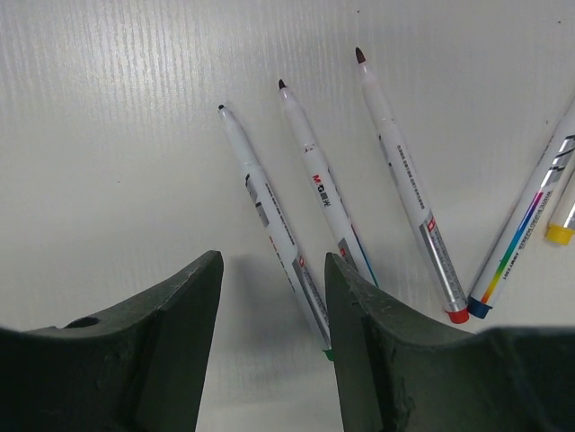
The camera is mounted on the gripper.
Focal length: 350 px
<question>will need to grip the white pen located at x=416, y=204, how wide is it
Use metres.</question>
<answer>0.010 m.</answer>
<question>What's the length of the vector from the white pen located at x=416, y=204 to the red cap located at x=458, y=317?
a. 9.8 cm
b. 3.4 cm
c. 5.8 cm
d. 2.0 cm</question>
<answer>c. 5.8 cm</answer>
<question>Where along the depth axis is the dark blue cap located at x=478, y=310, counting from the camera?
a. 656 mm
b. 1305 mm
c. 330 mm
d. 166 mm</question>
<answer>d. 166 mm</answer>
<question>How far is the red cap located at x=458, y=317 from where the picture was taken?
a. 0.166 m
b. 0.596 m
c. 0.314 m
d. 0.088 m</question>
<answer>a. 0.166 m</answer>
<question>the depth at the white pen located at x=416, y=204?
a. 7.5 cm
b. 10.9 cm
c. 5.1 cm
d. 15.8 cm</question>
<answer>d. 15.8 cm</answer>
